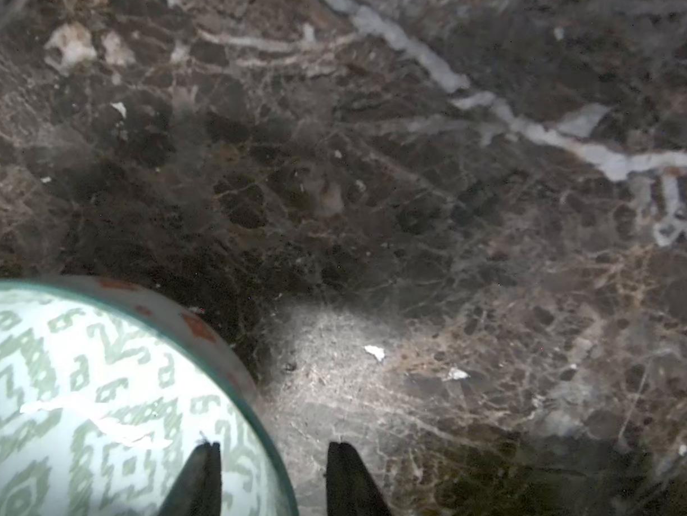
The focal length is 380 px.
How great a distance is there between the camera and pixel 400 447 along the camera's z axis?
15.3 cm

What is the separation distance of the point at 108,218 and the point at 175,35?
0.061 metres

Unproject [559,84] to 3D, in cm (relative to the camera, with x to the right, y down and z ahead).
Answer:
(6.1, -4.7, 12.3)

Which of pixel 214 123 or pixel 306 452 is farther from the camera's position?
pixel 306 452

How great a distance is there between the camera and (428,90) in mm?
119

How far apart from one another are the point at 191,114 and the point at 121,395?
0.097 metres

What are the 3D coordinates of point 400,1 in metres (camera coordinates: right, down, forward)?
(0.016, -0.069, 0.112)

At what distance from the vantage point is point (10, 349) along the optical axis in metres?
0.104

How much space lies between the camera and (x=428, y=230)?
0.131 m

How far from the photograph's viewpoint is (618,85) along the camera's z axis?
125 mm

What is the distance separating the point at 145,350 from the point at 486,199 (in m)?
0.122

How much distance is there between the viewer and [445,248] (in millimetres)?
133

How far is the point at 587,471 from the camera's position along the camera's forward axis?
162mm

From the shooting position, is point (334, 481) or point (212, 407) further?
point (212, 407)

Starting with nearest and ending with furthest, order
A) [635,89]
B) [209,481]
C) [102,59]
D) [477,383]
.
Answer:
[209,481], [102,59], [635,89], [477,383]

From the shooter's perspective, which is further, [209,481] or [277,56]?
[277,56]

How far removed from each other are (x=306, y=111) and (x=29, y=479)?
15.0 centimetres

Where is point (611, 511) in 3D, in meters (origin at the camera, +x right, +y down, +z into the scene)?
(0.096, 0.087, 0.168)

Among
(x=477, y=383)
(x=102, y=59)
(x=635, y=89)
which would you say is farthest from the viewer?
(x=477, y=383)

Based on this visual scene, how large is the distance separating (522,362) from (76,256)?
160mm

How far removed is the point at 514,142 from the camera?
127 millimetres

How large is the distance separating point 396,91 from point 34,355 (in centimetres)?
14.1

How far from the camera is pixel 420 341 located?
0.142 metres
